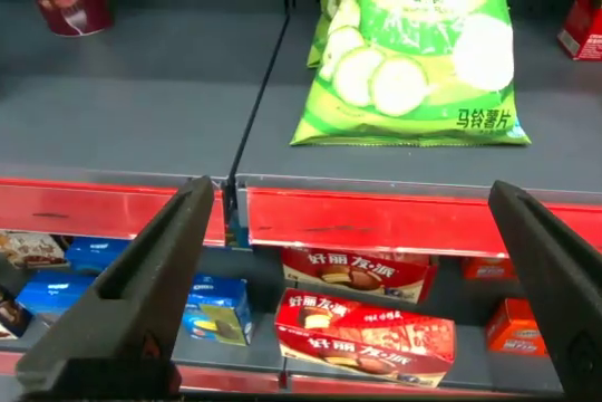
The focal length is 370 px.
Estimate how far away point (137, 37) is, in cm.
40.3
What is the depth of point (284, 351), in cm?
56.0
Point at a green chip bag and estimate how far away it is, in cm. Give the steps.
Pixel: (407, 73)
Opposite edges: (317, 73), (513, 73)
Size in the image = 513 − 317 = 196 px
Physical size ≈ 13.3 cm
Depth = focal length × physical size ÷ size in the image = 370 × 13.3 ÷ 196 = 25.1 cm
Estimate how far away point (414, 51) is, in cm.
23.9
